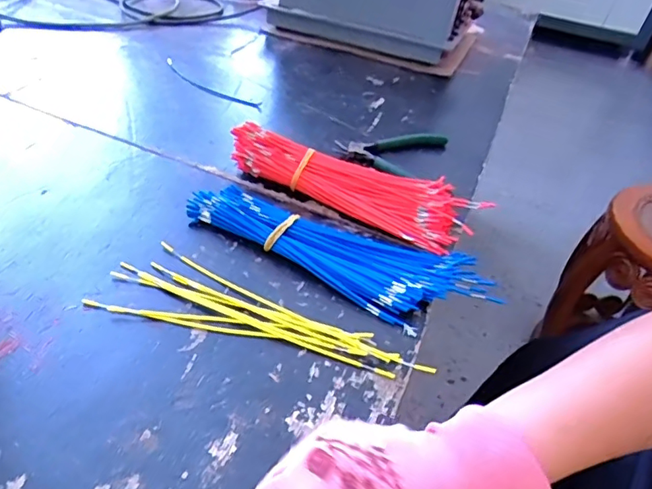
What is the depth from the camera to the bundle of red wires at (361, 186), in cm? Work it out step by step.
Opposite edges: (231, 130), (472, 233)
Real span across the line of sight ≈ 28.2 cm
Apparent span = √((472 − 231)² + (233 − 130)²) = 262 px
Focal length ≈ 520 px
Depth = focal length × real span / apparent span = 520 × 28.2 / 262 = 56.0 cm
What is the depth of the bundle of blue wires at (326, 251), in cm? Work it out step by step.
Opposite edges: (186, 210), (502, 301)
Real span across the line of sight ≈ 31.1 cm
Apparent span = √((502 − 186)² + (301 − 210)²) = 329 px
Depth = focal length × real span / apparent span = 520 × 31.1 / 329 = 49.2 cm
